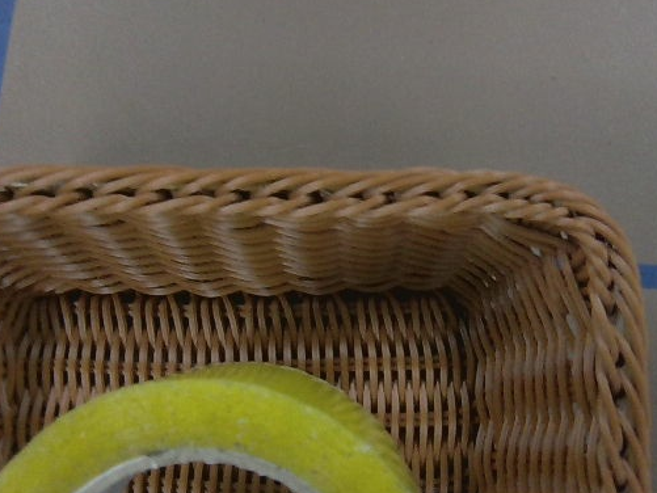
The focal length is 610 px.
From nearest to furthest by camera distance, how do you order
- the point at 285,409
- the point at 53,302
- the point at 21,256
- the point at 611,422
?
1. the point at 285,409
2. the point at 611,422
3. the point at 21,256
4. the point at 53,302

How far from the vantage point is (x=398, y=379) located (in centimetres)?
22.5

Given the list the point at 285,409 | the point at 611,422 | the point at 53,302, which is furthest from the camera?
the point at 53,302

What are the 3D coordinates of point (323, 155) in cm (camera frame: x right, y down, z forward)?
(-0.2, -3.7, 25.0)

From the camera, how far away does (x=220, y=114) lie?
0.25 metres

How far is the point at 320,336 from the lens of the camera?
0.758 ft

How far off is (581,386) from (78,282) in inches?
7.05

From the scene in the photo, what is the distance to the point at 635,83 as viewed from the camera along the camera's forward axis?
0.25 metres

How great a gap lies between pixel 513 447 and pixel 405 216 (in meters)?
0.09

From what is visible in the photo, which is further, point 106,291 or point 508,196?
point 106,291

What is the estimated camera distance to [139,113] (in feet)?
0.84

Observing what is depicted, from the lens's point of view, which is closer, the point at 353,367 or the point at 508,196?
the point at 508,196

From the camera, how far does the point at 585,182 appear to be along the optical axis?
243mm

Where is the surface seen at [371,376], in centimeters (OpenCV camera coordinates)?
(1.6, 4.8, 22.4)

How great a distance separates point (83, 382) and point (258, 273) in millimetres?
78

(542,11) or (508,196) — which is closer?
(508,196)

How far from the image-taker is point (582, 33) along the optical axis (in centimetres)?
25.1

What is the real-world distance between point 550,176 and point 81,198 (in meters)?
0.17

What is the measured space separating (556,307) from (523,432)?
4.4 centimetres

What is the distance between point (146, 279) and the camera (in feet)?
0.75

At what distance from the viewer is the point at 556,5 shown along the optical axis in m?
0.25

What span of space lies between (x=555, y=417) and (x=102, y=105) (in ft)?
0.69

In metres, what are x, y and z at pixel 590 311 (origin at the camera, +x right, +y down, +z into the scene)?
(0.076, 0.019, 0.173)
